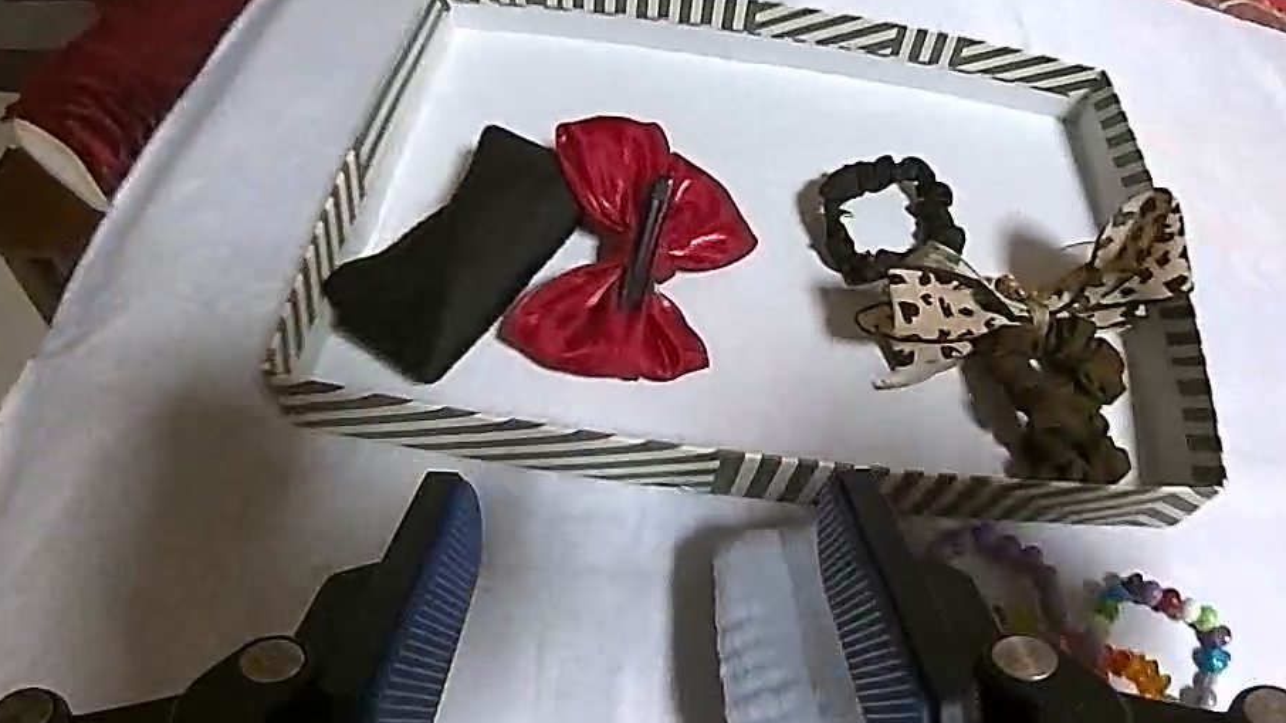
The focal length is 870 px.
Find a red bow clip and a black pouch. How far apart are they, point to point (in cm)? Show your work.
Red bow clip: pixel (632, 260), depth ≈ 31.1 cm
Black pouch: pixel (454, 260), depth ≈ 29.7 cm
Offset across the image ≈ 6.1 cm
Depth offset = 31.1 - 29.7 = 1.4 cm
Distance = sqrt(offset across the image^2 + depth offset^2) = sqrt(6.1^2 + 1.4^2) = 6.3 cm
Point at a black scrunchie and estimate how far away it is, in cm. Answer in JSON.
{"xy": [887, 210], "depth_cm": 36.5}
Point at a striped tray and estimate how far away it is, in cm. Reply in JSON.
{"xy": [738, 12], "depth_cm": 39.6}
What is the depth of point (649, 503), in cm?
28.0
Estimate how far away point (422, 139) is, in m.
0.37
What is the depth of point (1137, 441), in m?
0.30
